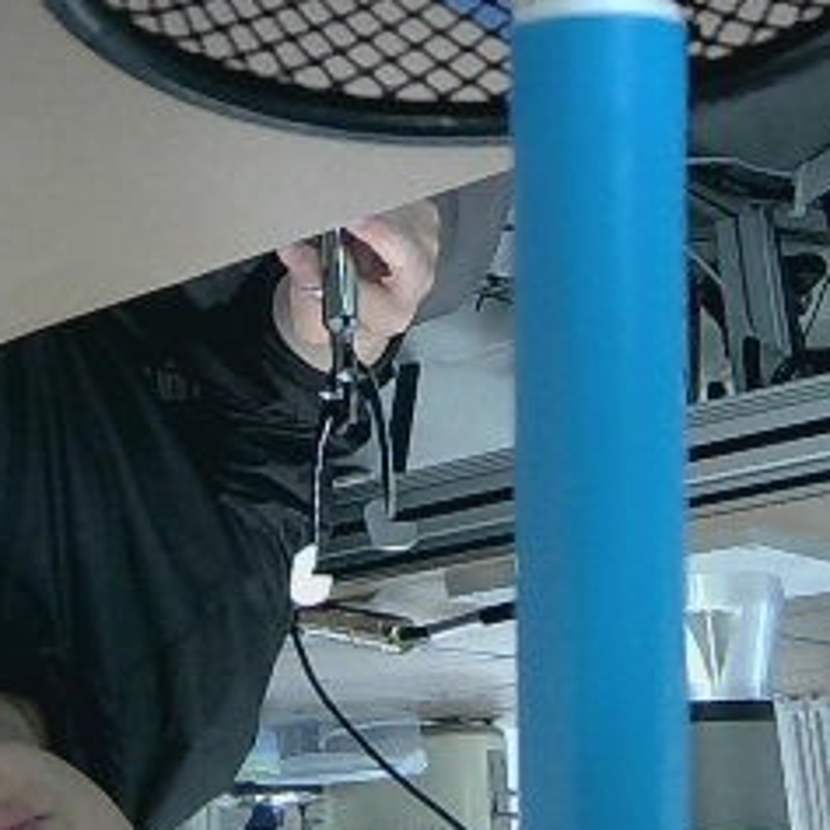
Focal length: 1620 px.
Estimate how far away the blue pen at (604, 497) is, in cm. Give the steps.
Real size ~ 1.3 cm
Edge pixels: (515, 497), (683, 497)
Size in the image = 683 - 515 = 168 px
Depth = focal length * real size / size in the image = 1620 * 1.3 / 168 = 12.5 cm
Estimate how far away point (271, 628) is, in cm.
107.5
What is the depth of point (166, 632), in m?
0.992
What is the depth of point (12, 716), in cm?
88.8
